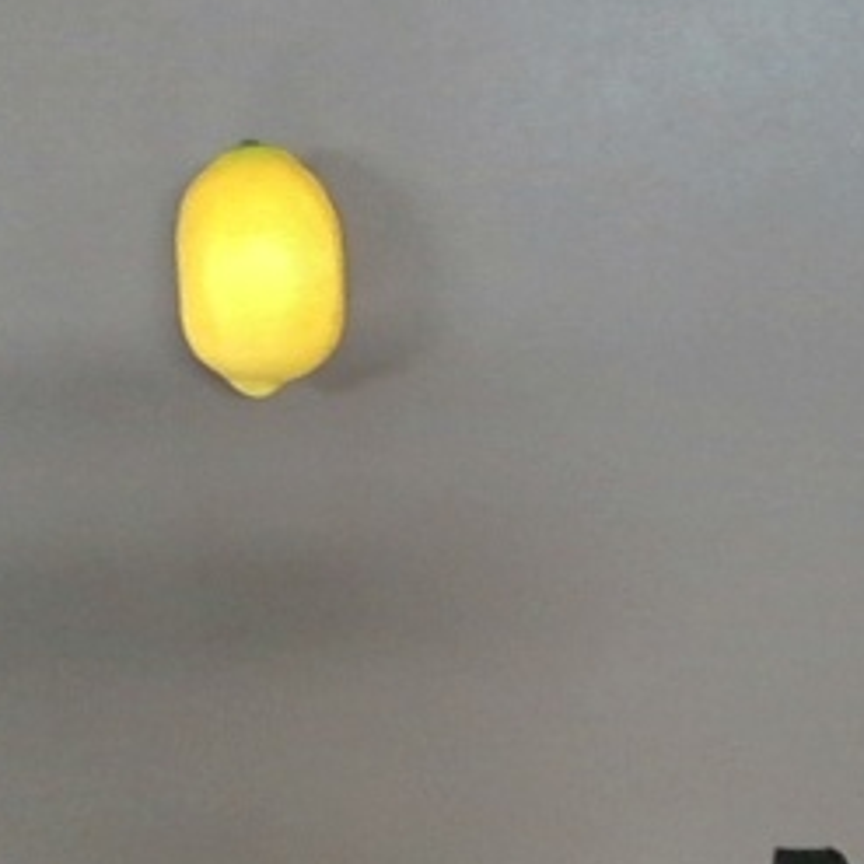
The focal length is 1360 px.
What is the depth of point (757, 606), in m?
0.543
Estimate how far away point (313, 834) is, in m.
0.567
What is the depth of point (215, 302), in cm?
47.3
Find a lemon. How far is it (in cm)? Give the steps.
Pixel: (257, 229)
Endpoints: (252, 141), (268, 392)
Apparent span = √((268 - 252)² + (392 - 141)²) = 252 px
Actual span ≈ 9.1 cm
Depth = focal length × actual span / apparent span = 1360 × 9.1 / 252 = 49.1 cm
